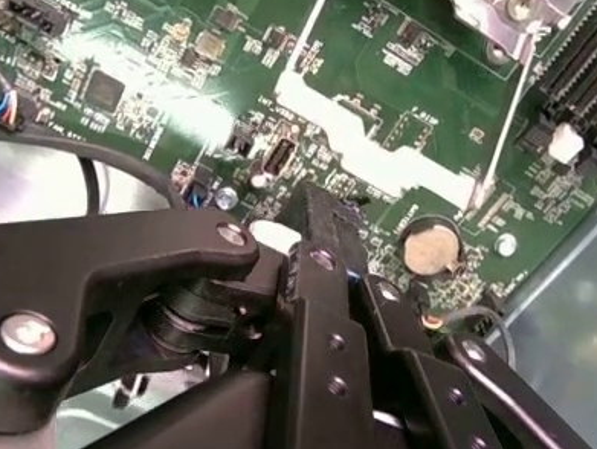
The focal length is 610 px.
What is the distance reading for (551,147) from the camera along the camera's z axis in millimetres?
186

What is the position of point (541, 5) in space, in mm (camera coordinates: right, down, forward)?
(69, -62, 177)

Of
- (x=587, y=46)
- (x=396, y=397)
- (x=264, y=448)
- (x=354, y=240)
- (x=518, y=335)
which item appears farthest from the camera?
(x=518, y=335)

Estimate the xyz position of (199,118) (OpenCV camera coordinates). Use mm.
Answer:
(-33, -35, 199)

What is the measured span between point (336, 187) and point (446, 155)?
3.8cm

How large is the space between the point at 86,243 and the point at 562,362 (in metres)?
0.185

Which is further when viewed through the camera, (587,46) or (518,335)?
(518,335)

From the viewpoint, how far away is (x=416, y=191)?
21.1 centimetres

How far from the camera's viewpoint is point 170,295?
108 millimetres

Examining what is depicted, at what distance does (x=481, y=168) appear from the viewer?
0.679ft

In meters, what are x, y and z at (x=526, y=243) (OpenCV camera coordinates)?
(0.081, 0.007, 0.220)

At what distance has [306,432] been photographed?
72mm

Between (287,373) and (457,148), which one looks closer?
(287,373)

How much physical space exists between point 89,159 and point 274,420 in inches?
6.20

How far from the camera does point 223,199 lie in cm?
21.0

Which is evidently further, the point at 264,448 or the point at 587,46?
the point at 587,46

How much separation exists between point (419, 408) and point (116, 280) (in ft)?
0.162

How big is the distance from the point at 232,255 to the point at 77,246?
3.0 centimetres

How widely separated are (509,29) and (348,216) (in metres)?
0.074

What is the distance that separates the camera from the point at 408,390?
0.316ft

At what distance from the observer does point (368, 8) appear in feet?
0.602

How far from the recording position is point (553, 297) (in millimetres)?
215

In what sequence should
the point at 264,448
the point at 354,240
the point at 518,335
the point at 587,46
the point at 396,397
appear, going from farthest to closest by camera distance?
the point at 518,335
the point at 587,46
the point at 354,240
the point at 396,397
the point at 264,448
